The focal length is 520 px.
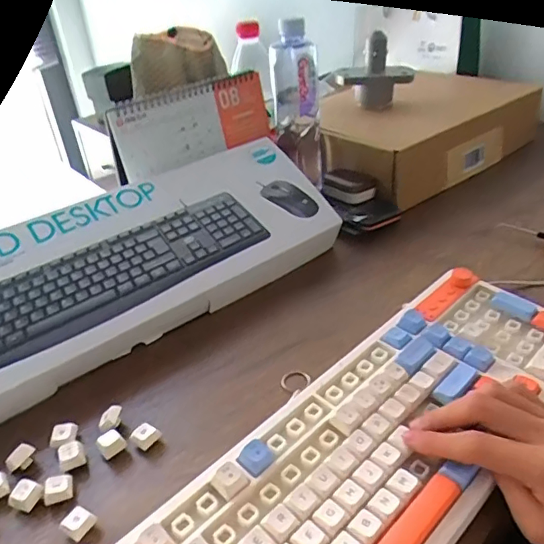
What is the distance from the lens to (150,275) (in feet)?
1.63

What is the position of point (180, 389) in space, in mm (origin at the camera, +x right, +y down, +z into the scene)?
(-79, 100, 442)

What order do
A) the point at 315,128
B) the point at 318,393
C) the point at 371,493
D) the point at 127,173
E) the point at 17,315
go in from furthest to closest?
the point at 315,128 → the point at 127,173 → the point at 17,315 → the point at 318,393 → the point at 371,493

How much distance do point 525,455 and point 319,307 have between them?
0.27m

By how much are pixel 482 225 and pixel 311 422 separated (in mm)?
383

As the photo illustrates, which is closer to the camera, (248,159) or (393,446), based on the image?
(393,446)

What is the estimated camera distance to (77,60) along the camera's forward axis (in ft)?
8.02

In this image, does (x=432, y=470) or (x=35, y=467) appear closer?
(x=432, y=470)

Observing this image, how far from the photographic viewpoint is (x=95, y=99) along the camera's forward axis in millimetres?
1617

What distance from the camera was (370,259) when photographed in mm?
596

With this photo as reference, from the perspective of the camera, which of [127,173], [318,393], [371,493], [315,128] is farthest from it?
[315,128]

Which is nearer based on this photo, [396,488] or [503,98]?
[396,488]

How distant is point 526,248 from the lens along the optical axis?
59.3 cm

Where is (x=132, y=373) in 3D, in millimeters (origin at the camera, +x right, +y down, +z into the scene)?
(-126, 92, 466)

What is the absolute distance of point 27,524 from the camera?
1.152 ft

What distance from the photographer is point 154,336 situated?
50.0 centimetres

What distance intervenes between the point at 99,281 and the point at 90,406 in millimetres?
114

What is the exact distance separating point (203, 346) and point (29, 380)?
0.492 feet

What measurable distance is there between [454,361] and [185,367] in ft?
0.75

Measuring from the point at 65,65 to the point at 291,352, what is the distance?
7.931ft

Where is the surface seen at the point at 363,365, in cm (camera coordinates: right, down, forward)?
(7.3, 7.5, 41.3)

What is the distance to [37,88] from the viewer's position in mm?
2425

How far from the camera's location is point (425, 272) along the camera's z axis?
587 mm
